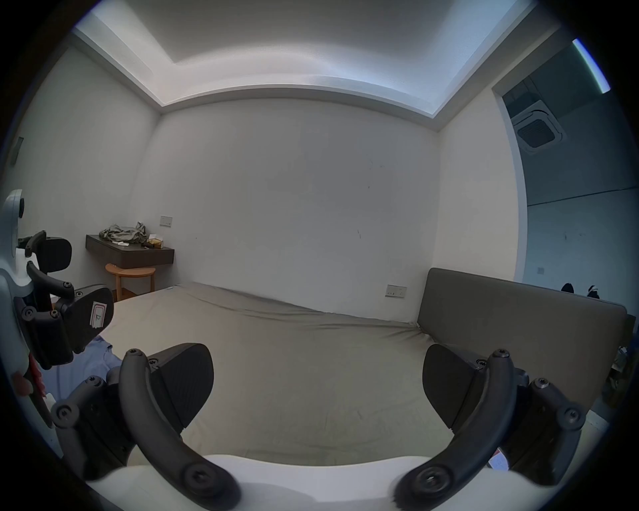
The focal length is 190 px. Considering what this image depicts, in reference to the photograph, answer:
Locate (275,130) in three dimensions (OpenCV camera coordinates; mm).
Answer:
(-389, -1099, 1398)

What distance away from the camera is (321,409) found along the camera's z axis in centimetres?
47.1

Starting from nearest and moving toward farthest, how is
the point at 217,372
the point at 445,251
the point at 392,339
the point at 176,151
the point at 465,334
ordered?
1. the point at 217,372
2. the point at 465,334
3. the point at 392,339
4. the point at 445,251
5. the point at 176,151

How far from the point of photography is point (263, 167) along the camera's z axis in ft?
4.633

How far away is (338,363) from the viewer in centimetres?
75.9

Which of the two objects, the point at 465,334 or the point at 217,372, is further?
the point at 465,334

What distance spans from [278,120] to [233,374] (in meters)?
1.847

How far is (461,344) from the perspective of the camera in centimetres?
81.1

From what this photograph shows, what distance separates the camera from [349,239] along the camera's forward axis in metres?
1.430

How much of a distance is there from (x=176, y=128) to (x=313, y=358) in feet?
8.277

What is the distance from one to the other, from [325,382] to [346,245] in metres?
1.007

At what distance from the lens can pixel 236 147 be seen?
1404 mm

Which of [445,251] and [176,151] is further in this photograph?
[176,151]

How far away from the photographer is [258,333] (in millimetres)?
902

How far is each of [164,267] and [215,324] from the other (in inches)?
46.16

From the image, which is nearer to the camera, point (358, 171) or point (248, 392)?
point (248, 392)

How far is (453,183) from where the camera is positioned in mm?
1210

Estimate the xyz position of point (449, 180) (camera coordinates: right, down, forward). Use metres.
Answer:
(1.093, -0.636, 1.260)

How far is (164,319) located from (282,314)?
74.2cm

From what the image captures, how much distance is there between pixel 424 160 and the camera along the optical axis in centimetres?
140.1

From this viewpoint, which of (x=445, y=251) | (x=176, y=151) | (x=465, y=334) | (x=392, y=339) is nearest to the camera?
(x=465, y=334)

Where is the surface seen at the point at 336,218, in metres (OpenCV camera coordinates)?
(0.133, -0.285, 1.425)

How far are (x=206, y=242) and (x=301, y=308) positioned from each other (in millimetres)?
983
